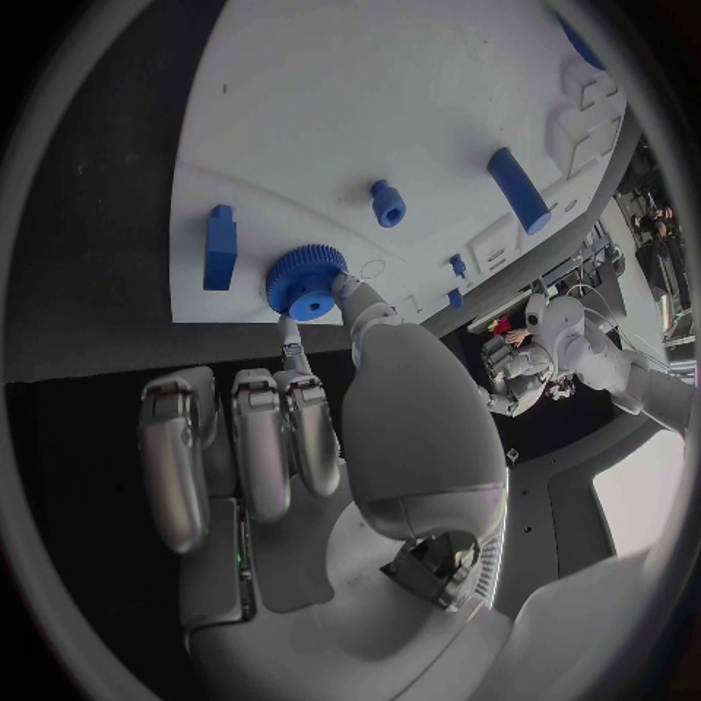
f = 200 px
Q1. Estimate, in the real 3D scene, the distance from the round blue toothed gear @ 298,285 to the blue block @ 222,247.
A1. ~6.1 centimeters

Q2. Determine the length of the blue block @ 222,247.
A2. ~3.0 centimeters

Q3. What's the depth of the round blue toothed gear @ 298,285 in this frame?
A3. ~12.1 centimeters

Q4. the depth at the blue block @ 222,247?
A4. ~6.3 centimeters

